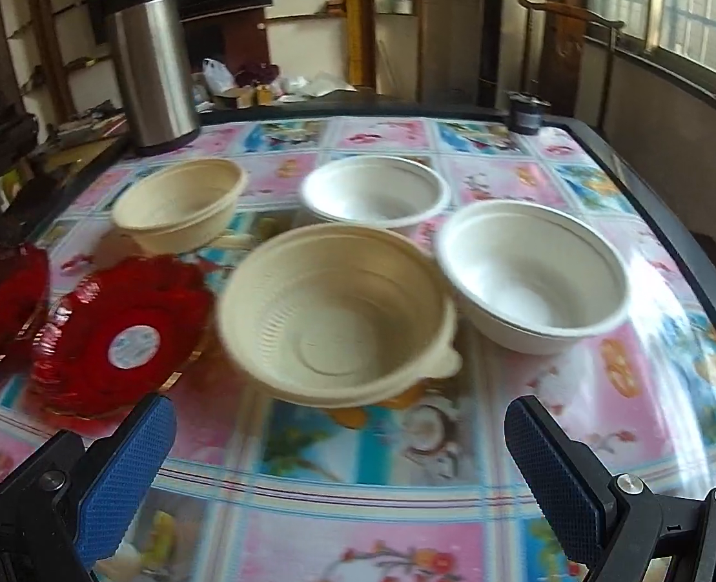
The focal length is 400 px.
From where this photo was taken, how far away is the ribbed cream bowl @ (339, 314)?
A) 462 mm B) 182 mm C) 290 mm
C) 290 mm
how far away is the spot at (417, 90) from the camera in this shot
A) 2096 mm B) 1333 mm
A) 2096 mm
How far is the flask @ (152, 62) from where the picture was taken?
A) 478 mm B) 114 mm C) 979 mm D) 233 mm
A) 478 mm
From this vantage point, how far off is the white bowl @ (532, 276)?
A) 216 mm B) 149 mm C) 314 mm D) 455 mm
C) 314 mm
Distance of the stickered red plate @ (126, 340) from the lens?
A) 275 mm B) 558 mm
A) 275 mm
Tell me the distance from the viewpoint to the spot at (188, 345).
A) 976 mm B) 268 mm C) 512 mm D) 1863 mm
B) 268 mm
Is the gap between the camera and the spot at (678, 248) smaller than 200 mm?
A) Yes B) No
B) No
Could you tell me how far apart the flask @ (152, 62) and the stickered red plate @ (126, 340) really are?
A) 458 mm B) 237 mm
A) 458 mm
